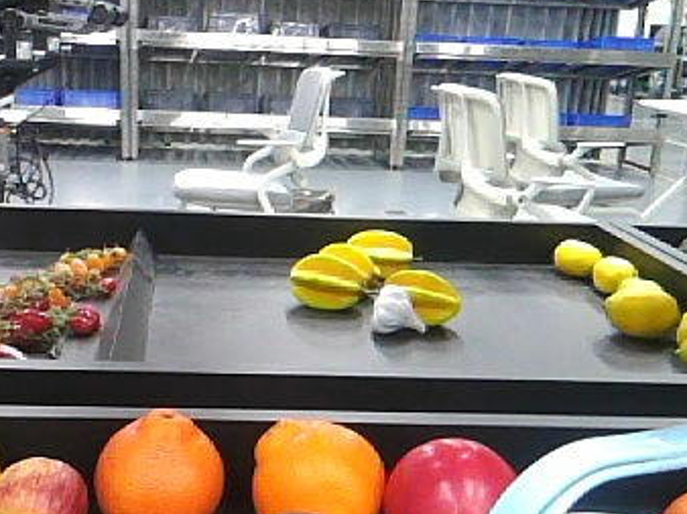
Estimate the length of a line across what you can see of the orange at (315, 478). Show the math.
Physical size ~ 8.9 cm
Endpoints: (256, 461), (381, 497)
Apparent size = sqrt((381 - 256)**2 + (497 - 461)**2) = 130 px
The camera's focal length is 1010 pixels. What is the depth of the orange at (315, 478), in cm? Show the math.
Distance = focal length * physical size / apparent size = 1010 * 8.9 / 130 = 69.1 cm
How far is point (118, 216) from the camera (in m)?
1.481
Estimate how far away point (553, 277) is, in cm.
148.6
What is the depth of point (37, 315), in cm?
110.3
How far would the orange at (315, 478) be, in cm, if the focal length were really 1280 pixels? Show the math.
Distance = focal length * physical size / apparent size = 1280 * 8.9 / 130 = 87.6 cm
